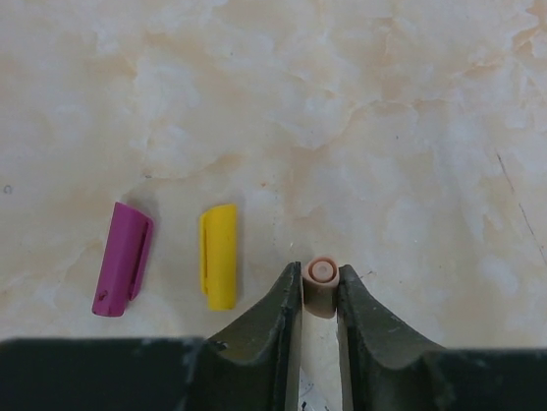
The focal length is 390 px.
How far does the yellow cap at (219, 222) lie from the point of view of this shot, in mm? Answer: The yellow cap at (219, 222) sits about 152 millimeters away.
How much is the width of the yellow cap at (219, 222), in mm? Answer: 14 millimeters
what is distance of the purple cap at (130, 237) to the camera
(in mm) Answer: About 144 millimeters from the camera.
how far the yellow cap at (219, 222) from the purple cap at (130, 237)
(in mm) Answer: Just about 33 millimeters.
